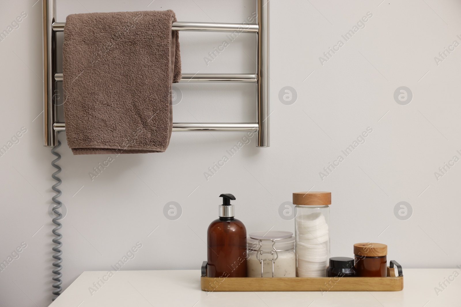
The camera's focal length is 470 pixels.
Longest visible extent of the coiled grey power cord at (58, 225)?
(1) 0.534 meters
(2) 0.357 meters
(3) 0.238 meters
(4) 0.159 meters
2
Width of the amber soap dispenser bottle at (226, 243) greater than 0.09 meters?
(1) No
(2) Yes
1
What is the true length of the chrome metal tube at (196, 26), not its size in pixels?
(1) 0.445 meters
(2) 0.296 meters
1
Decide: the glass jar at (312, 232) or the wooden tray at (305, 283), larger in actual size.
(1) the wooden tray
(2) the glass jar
1
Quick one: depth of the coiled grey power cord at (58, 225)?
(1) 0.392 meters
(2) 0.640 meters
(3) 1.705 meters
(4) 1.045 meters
4
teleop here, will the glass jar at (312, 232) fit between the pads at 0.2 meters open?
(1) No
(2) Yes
2
